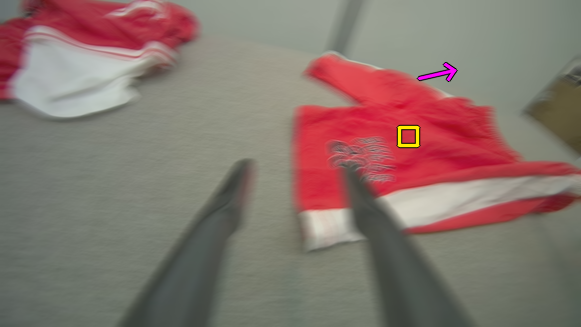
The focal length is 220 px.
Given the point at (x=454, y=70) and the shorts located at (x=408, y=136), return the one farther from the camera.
the point at (x=454, y=70)
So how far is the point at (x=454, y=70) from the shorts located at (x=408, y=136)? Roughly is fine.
79 centimetres
